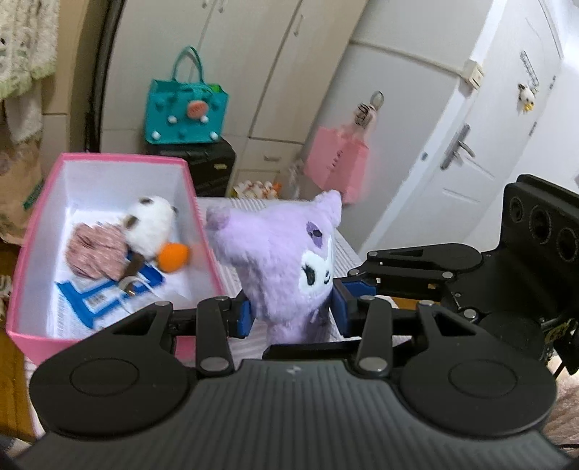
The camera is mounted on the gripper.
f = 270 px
Are the camera and pixel (246, 102) separated by more than 60 inches? Answer in JSON.
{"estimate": false}

Which has more distance from the camera: pixel (102, 173) or pixel (402, 155)? Answer in JSON.
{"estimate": "pixel (402, 155)"}

I wonder if pixel (143, 381) is further away from the camera than pixel (439, 113). Answer in JSON.
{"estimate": false}

In this picture, how far from the camera is pixel (429, 81)? Give it in inches. No need to be exact. Answer in JSON.
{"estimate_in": 32}

